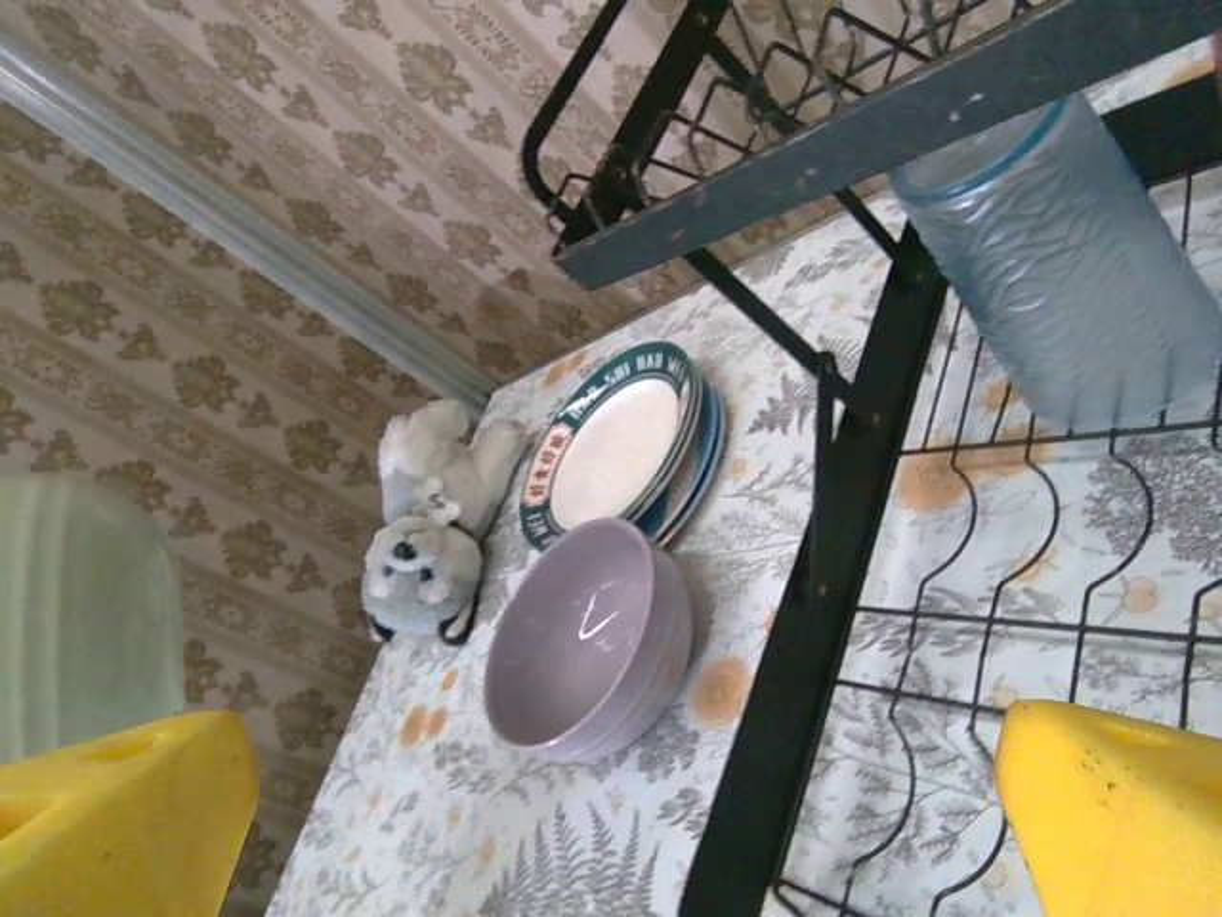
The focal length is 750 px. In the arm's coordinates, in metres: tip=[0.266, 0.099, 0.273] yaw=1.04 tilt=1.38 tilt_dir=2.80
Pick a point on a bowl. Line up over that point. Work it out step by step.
Bowl: at (592, 644)
Where the gripper would land: below the image
Error right in the image ≈ -0.255 m
Error up in the image ≈ 0.265 m
Image right, in the arm's axes = (cos(yaw), sin(yaw)) = (cos(1.04), sin(1.04)) = (0.506, 0.862)
Image up, in the arm's axes = (-sin(yaw), cos(yaw)) = (-0.862, 0.506)
Move = error right * image right + error up * image up = -0.255 * (0.506, 0.862) + 0.265 * (-0.862, 0.506) = (-0.357, -0.086) m
Goal = tip + move = (0.266, 0.099) + (-0.357, -0.086) = (-0.091, 0.013) m
Distance to move = sqrt((-0.357)^2 + (-0.086)^2) = 0.367 m
Lined up to begin with (within 0.02 m)? 0.367 >= 0.02, so no
